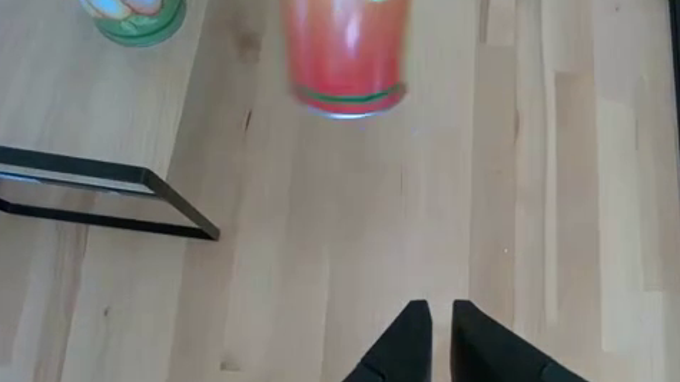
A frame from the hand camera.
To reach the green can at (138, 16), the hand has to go left.
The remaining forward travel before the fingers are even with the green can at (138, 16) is 0.249 m.
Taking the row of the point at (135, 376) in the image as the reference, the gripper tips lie above it.
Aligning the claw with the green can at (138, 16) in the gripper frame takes 0.178 m to the left and 0.092 m up.
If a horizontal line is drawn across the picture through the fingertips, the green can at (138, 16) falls above it.
